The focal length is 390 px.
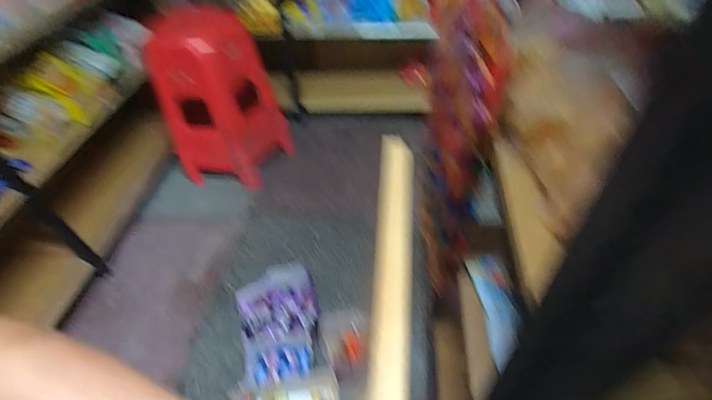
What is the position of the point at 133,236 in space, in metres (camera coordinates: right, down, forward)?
(-0.862, 0.143, 1.498)

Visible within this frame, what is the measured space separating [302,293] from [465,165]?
0.784m

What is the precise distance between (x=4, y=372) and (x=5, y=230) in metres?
1.097

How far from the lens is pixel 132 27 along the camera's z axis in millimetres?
1258

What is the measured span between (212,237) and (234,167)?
0.285m

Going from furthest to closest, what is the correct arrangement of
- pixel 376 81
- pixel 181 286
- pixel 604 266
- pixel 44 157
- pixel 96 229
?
pixel 376 81 > pixel 96 229 > pixel 181 286 > pixel 44 157 > pixel 604 266

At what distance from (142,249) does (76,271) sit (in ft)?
0.830

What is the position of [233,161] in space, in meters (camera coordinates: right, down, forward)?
(-0.464, -0.145, 1.461)

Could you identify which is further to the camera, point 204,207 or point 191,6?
point 204,207

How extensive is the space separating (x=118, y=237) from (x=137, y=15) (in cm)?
85.4

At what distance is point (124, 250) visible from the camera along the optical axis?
1464mm

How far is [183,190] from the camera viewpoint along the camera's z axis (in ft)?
5.167

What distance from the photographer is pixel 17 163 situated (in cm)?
100.7

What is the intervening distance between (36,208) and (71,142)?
205 millimetres

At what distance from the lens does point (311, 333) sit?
1091 mm

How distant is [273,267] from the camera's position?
3.950 feet

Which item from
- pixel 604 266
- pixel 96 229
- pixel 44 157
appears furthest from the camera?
pixel 96 229

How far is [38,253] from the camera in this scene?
3.822 feet

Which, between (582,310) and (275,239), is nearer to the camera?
(582,310)

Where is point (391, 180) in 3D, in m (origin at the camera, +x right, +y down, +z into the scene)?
(0.030, -0.016, 0.329)

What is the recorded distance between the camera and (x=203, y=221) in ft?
5.063

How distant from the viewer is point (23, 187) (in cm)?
101.1

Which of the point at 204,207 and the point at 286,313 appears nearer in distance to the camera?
the point at 286,313
